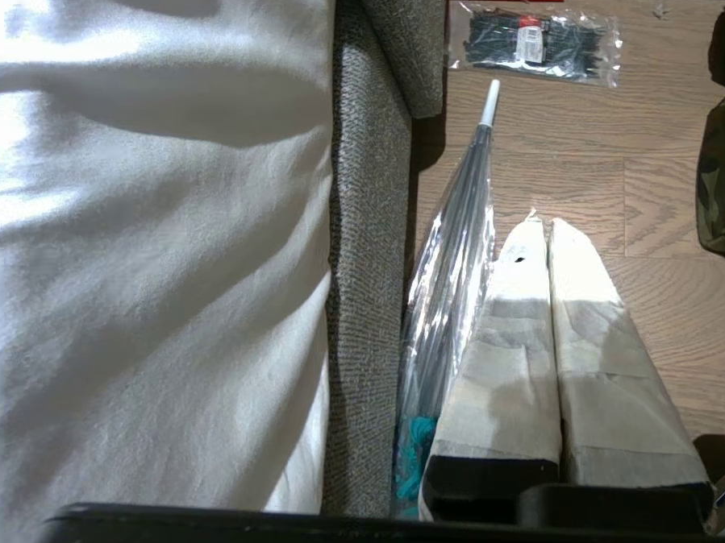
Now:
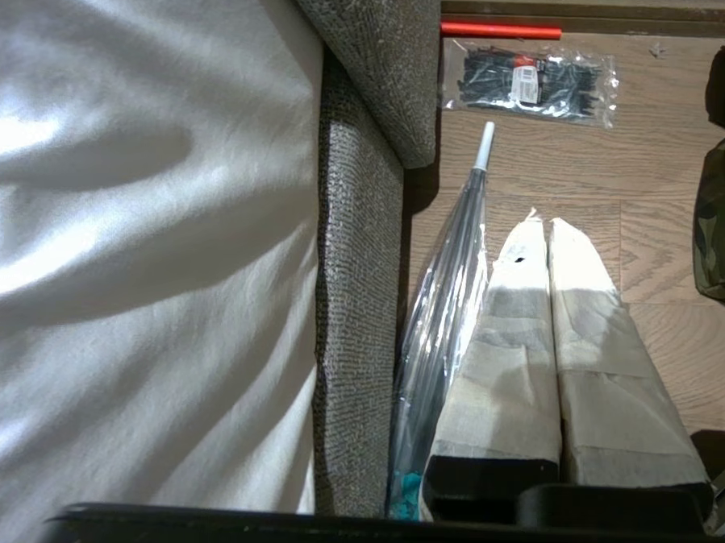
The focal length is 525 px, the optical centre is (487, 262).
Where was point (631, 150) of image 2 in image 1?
[634, 108]
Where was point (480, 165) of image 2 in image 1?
[486, 122]
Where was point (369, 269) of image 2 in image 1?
[380, 199]
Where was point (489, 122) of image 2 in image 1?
[495, 81]
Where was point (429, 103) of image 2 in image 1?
[437, 49]
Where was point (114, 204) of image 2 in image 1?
[152, 29]
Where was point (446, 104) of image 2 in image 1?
[452, 64]
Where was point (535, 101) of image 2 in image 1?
[539, 60]
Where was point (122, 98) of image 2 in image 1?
out of view
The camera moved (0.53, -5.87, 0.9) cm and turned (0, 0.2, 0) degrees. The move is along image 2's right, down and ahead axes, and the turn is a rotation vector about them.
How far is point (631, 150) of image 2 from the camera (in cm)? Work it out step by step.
Same point in image 1: (634, 108)
Lens distortion: small
Corrected for the turn = (634, 108) rotated by (0, -0.2, 0) degrees = (632, 108)
Parallax in y = 108 − 150 = -42 px
Pixels from centre = 108 − 262 = -154 px
Depth = (focal length × move down − pixels from centre × move ahead) ÷ parallax = (525 × (-5.87) − (-154) × 0.9) ÷ (-42) = (-3081.75 − (-138.6)) ÷ (-42) = -2943.15 ÷ (-42) = 70.1 cm
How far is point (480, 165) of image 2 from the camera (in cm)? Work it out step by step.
Same point in image 1: (486, 122)
Lens distortion: small
Corrected for the turn = (486, 122) rotated by (0, -0.2, 0) degrees = (484, 122)
Parallax in y = 122 − 165 = -43 px
Pixels from centre = 122 − 262 = -140 px
Depth = (focal length × move down − pixels from centre × move ahead) ÷ parallax = (525 × (-5.87) − (-140) × 0.9) ÷ (-43) = (-3081.75 − (-126)) ÷ (-43) = -2955.75 ÷ (-43) = 68.7 cm
